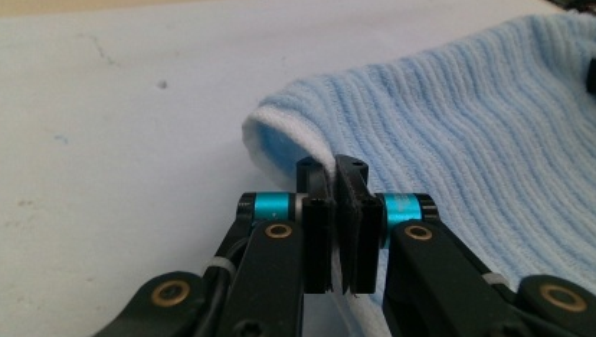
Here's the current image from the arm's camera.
Operator: The point at 386,163: more than 0.1 m from the lens or not? Write 1 for yes and 0 for no.
Robot: 1
Operator: Is the point at 488,231 more distant from the camera than 0.08 m? Write 1 for yes and 0 for no.
Robot: 1
Operator: In three-dimensional space, how far apart are the point at 117,64 and the point at 455,173?
Robot: 0.201 m
Operator: how far away is the point at 28,23 from the camera in this shot
Robot: 0.190 m
Operator: How far from the camera would you say the point at 550,10 is?
Robot: 0.411 m
Operator: Determine the distance from the point at 550,10 to the point at 28,23.
Robot: 0.561 m
Operator: What's the z-distance of the point at 117,64 from the camera?
Robot: 0.183 m
